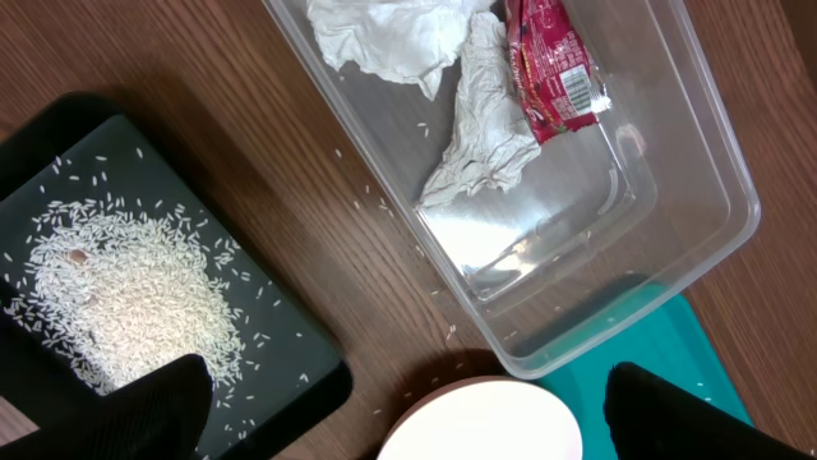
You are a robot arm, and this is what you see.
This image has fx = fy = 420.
1. how far from the teal tray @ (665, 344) are the gripper tips right now
(A) 0.084 m
(B) 0.178 m
(C) 0.378 m
C
2. Is the red wrapper on the left or right of the gripper as seen in the photo?
(A) right
(B) left
A
3. What's the remaining forward stroke to the red wrapper?
(A) 0.463 m
(B) 0.231 m
B
4. How much higher or lower than the tool line is the red wrapper, as seen by the wrist camera?
(A) up: 0.051 m
(B) down: 0.051 m
A
